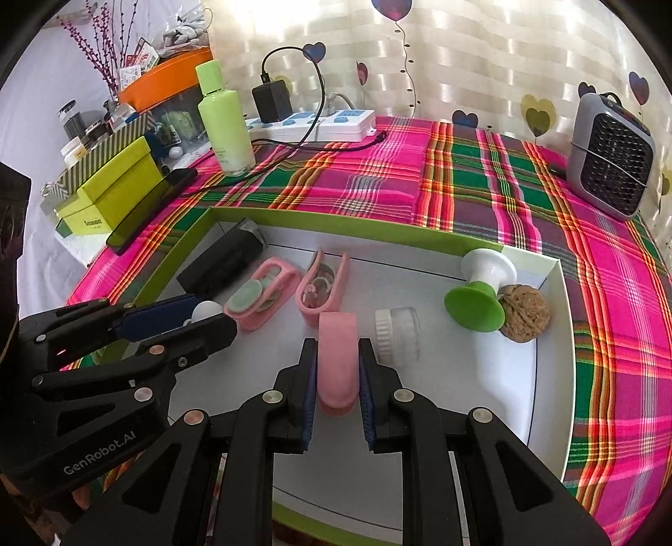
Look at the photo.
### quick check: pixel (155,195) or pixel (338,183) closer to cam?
pixel (338,183)

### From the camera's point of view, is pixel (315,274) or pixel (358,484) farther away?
pixel (315,274)

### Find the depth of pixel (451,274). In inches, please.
5.7 inches

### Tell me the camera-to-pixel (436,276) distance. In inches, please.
5.8 inches

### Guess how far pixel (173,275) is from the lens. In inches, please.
6.3 inches

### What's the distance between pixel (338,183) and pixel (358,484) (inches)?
9.1 inches

